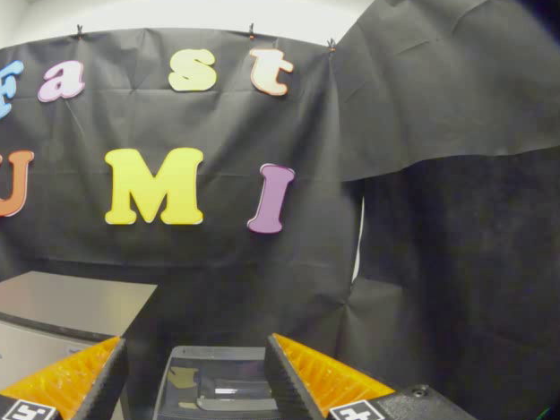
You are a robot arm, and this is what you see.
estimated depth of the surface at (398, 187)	93.1 cm
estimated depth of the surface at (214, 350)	67.6 cm
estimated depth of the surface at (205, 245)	101.5 cm
